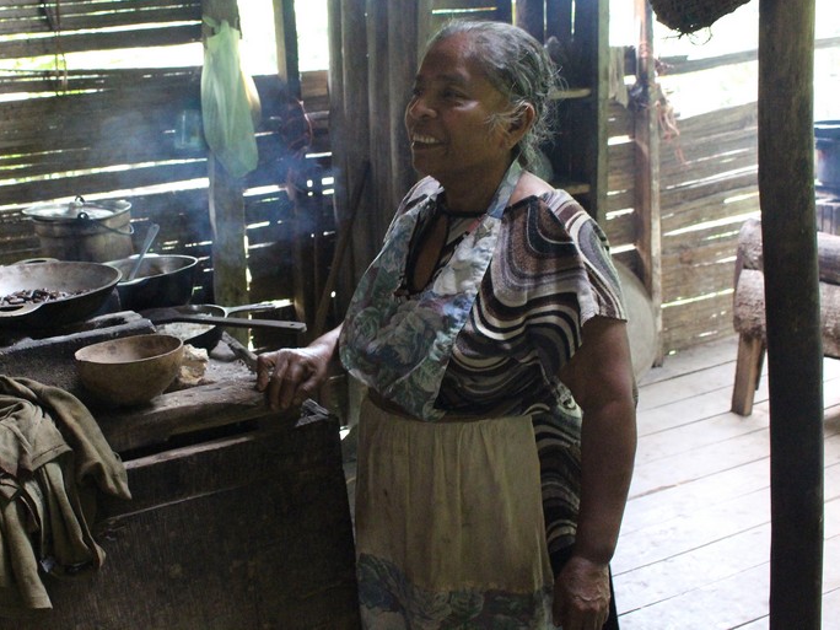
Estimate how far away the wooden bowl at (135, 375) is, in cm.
211.5
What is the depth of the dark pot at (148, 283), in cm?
302.5
